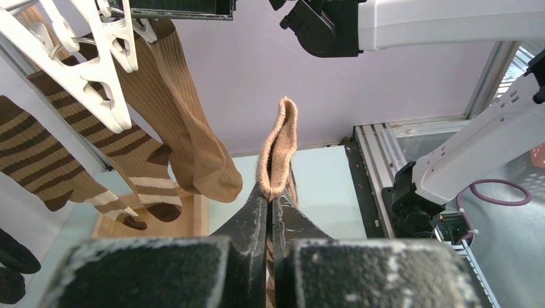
(1) Depth to the surface at (126, 186), please. Give it in centimetres. No need to be exact. Return JSON.
Solution: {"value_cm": 73}
(2) Depth to the surface at (175, 49), please. Give it in centimetres. No need to be exact. Return JSON.
Solution: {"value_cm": 27}
(3) Depth to the surface at (450, 215), please. Give it in centimetres. No need to be exact. Return JSON.
Solution: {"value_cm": 53}
(4) Depth to the surface at (347, 239), please. Give it in centimetres. No need to be exact. Return JSON.
Solution: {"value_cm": 54}
